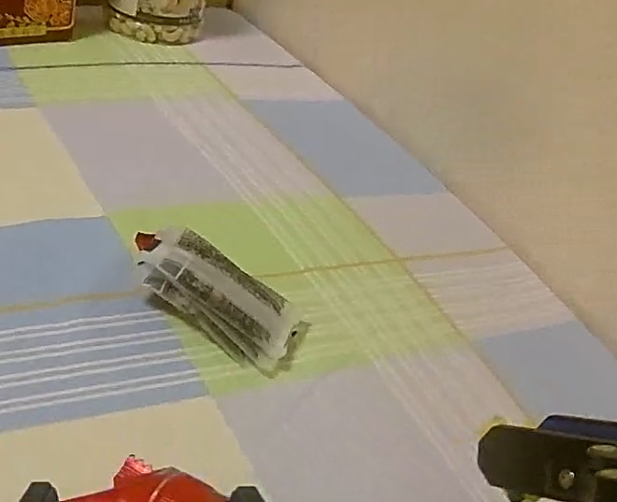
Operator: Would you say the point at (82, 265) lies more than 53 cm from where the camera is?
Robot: no
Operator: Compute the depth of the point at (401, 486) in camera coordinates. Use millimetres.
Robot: It's about 317 mm away.
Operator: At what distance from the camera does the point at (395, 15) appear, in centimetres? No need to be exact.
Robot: Its depth is about 60 cm.
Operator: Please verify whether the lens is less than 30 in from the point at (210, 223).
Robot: yes
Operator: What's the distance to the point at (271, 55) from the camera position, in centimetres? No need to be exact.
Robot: I'd say 69 cm.
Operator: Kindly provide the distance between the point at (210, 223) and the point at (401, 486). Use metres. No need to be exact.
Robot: roughly 0.20 m
